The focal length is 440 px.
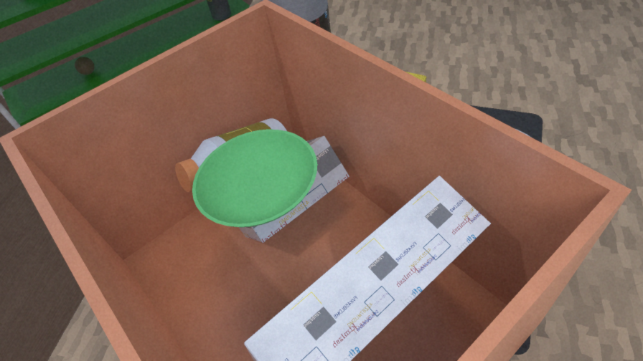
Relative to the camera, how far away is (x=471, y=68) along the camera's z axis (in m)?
0.727

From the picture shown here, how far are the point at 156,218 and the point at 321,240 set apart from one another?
21.0 centimetres

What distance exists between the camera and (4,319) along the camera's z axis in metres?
1.231

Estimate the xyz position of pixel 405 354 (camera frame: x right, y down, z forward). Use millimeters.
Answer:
(84, 175, 443)

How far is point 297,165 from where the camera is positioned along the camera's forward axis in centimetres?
40.9

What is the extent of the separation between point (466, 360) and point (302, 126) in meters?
0.422

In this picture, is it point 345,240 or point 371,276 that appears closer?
point 371,276

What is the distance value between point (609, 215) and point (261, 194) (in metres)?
0.266

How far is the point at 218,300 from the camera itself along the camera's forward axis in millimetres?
504

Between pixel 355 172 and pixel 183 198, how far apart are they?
0.734 ft

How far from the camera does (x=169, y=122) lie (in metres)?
0.490

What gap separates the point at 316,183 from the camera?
1.694ft

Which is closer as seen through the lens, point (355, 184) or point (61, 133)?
point (61, 133)

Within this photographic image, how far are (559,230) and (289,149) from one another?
23.8 cm

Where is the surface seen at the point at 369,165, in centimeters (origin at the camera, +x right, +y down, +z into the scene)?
(5.6, -1.8, 51.8)

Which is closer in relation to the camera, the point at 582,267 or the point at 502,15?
the point at 582,267

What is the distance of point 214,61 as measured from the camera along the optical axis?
0.486m

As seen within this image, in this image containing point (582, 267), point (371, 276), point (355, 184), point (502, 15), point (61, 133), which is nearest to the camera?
point (371, 276)

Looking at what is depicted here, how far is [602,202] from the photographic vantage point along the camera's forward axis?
28.0 cm

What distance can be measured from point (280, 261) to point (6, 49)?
4.283 feet

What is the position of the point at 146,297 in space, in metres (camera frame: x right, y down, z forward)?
(-0.198, 0.133, 0.498)

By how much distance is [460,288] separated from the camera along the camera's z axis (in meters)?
0.481

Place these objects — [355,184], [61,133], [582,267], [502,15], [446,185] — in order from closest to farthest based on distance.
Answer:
[446,185] → [61,133] → [582,267] → [355,184] → [502,15]
